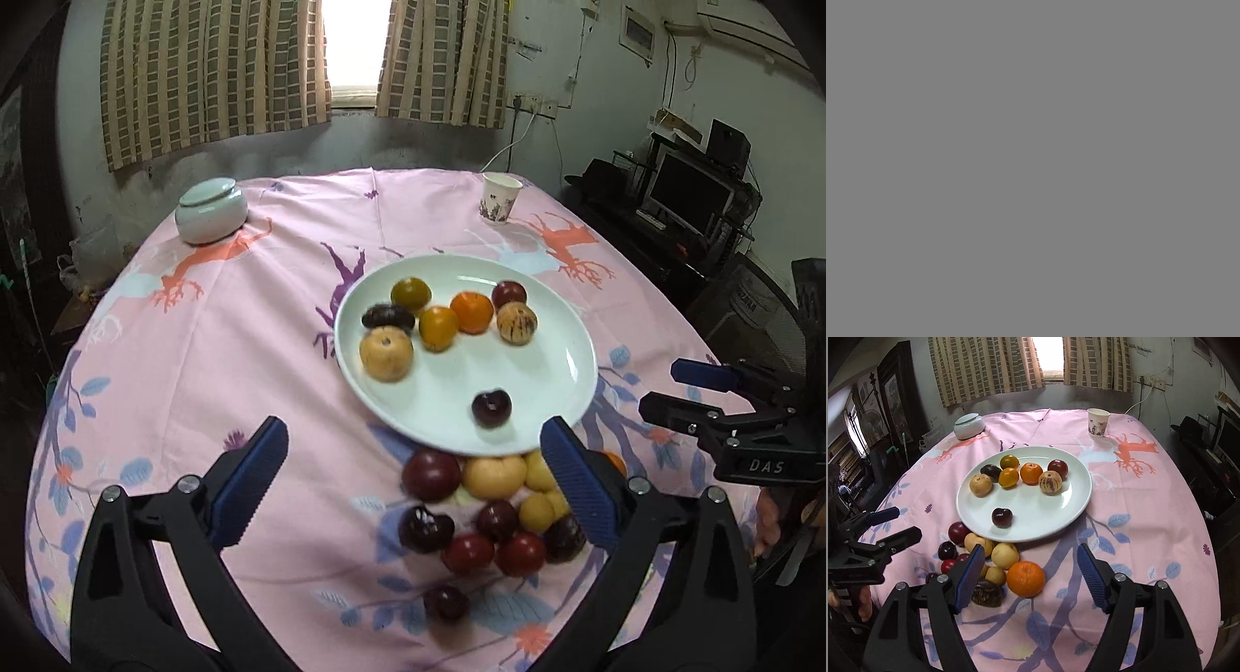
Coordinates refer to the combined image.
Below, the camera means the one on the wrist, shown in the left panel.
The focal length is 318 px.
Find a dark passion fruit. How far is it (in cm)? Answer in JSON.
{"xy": [388, 316], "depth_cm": 28.6}
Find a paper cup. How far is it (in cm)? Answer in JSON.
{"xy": [499, 198], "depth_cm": 49.8}
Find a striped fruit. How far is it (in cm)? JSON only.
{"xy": [516, 322], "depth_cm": 29.9}
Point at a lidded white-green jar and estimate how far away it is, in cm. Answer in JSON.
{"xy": [210, 209], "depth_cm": 41.3}
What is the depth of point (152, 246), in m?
0.420
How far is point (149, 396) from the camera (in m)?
0.231
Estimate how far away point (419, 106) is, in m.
0.877
